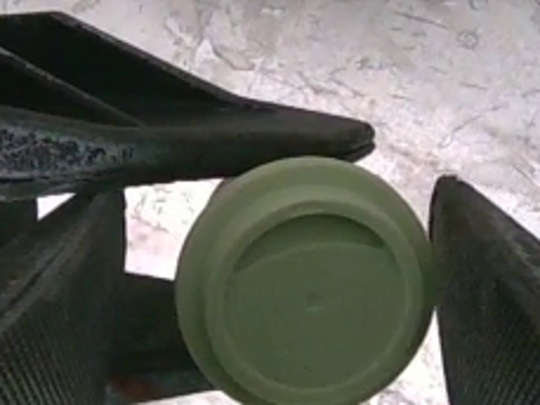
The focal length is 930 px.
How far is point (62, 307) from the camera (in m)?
0.104
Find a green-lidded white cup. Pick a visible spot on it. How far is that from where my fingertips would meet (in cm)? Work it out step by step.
Where the fingertips would meet: at (255, 207), depth ≈ 14.9 cm
Green-lidded white cup: at (303, 271), depth ≈ 12.3 cm
Ahead = object depth − fingertip depth = 12.3 − 14.9 = -2.6 cm
Right of the fingertips ≈ 0.7 cm
Down from the fingertips ≈ 0.6 cm
Straight-line distance = √(ahead² + right² + down²) = √((-2.6)² + 0.7² + 0.6²) = 2.8 cm
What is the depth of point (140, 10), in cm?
34.7
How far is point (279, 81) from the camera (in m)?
0.328
